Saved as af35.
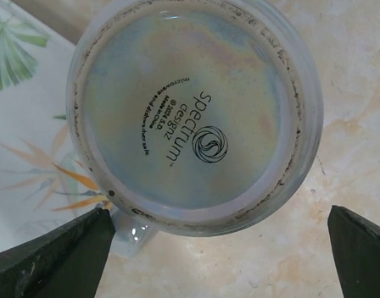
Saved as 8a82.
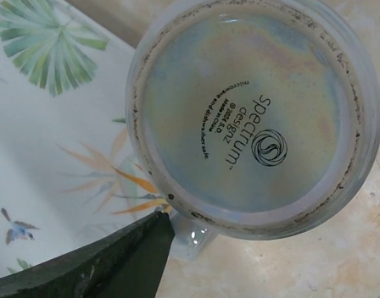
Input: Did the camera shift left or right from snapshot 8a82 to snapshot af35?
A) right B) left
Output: A
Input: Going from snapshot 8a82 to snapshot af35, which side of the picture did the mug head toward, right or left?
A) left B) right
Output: A
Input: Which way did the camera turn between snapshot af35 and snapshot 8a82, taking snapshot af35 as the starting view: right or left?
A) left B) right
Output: A
